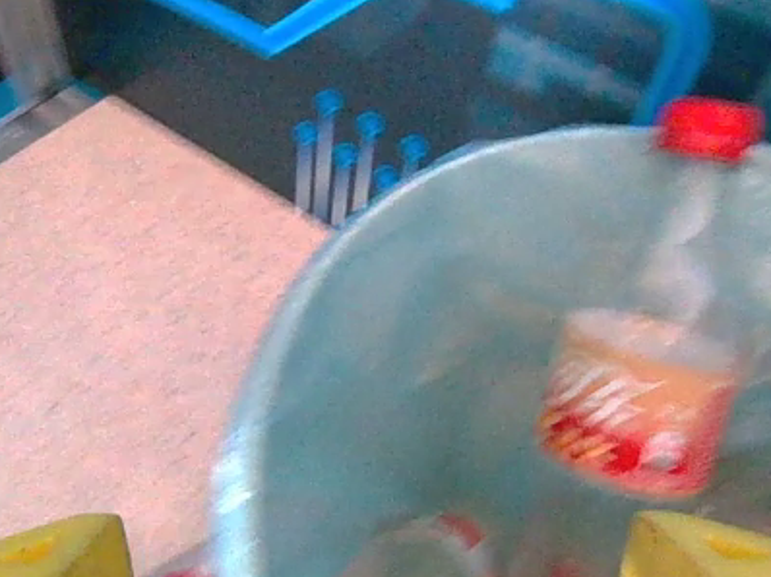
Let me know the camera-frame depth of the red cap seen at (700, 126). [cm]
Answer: 24.3 cm
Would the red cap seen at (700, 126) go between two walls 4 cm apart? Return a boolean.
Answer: true
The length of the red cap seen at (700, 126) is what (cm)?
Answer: 3.1 cm
